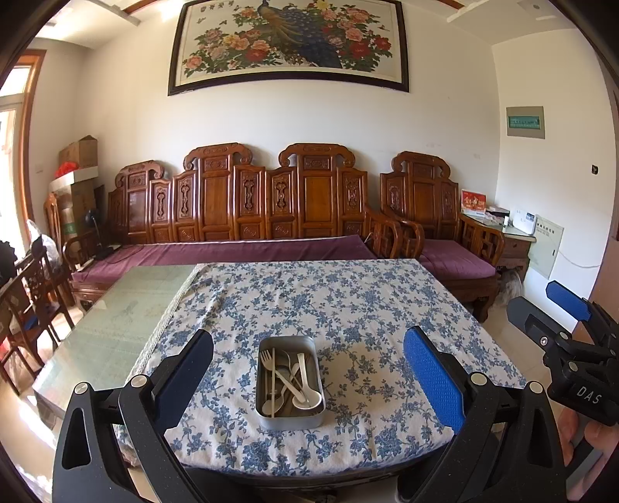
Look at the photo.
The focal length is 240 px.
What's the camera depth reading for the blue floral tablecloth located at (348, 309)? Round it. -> ~70 cm.
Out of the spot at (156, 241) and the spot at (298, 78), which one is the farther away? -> The spot at (156, 241).
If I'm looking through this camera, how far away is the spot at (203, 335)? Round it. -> ~10 cm.
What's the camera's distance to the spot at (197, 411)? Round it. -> ~37 cm.
